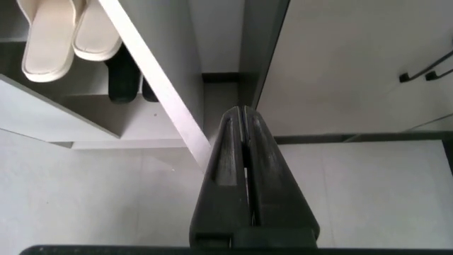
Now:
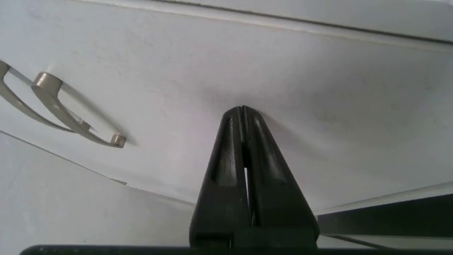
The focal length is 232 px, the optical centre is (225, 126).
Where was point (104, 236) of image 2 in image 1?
[63, 195]
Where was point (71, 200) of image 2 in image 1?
[23, 174]
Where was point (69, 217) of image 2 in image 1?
[26, 188]
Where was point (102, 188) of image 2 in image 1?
[51, 157]
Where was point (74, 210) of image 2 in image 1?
[29, 181]
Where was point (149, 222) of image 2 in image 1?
[100, 175]
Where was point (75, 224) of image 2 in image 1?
[33, 192]
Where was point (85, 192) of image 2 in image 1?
[36, 164]
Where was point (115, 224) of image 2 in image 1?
[70, 184]
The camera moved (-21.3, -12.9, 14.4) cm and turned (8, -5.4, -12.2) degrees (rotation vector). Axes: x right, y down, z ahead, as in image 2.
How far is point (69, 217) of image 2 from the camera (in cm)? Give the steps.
Match in image 1: (26, 188)
Lens distortion: small
Without the rotation = (26, 188) rotated by (-8, 5.4, 12.2) degrees = (44, 177)
Parallax in y = 177 - 217 = -40 px
Pixels from centre = 177 - 126 = 51 px
Depth = (focal length * move down - pixels from centre * move ahead) / parallax = (232 * (-12.9) - 51 * 14.4) / (-40) = (-2992.8 - 734.4) / (-40) = -3727.2 / (-40) = 93.2 cm
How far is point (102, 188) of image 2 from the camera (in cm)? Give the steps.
Match in image 1: (51, 157)
Lens distortion: small
Without the rotation = (51, 157) rotated by (-8, 5.4, 12.2) degrees = (75, 153)
Parallax in y = 153 - 188 = -35 px
Pixels from centre = 153 - 126 = 27 px
Depth = (focal length * move down - pixels from centre * move ahead) / parallax = (232 * (-12.9) - 27 * 14.4) / (-35) = (-2992.8 - 388.8) / (-35) = -3381.6 / (-35) = 96.6 cm
